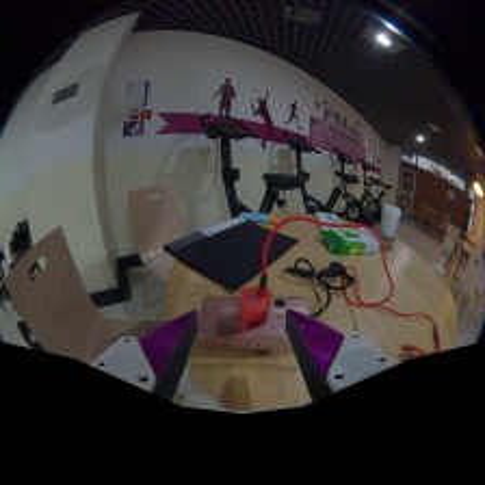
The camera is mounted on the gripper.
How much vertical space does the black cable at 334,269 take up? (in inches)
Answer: 1.6 inches
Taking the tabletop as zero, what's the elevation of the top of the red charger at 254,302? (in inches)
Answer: 3.2 inches
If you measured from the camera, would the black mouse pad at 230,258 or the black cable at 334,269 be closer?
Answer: the black cable
